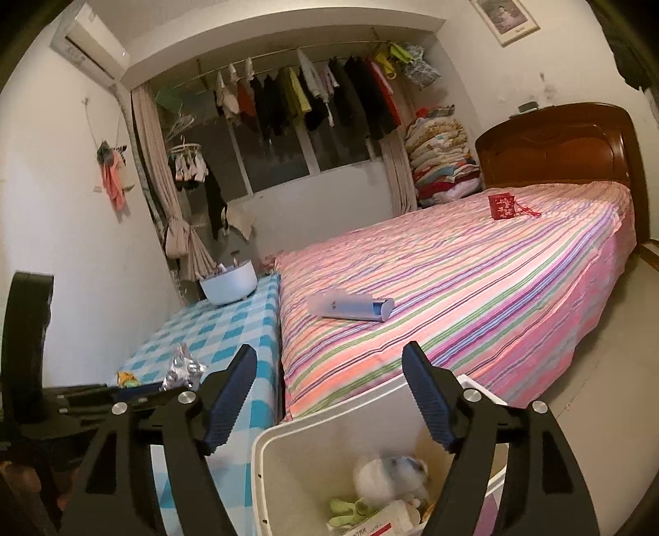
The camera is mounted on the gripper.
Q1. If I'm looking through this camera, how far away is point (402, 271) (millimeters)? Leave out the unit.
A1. 599

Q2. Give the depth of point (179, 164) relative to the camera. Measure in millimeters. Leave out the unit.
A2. 1608

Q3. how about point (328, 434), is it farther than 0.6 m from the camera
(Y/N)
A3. N

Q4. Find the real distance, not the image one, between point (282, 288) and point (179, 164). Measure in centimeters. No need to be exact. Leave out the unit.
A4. 157

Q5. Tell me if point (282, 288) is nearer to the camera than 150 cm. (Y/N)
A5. Y

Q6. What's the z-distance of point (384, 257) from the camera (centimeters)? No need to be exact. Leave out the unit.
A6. 77

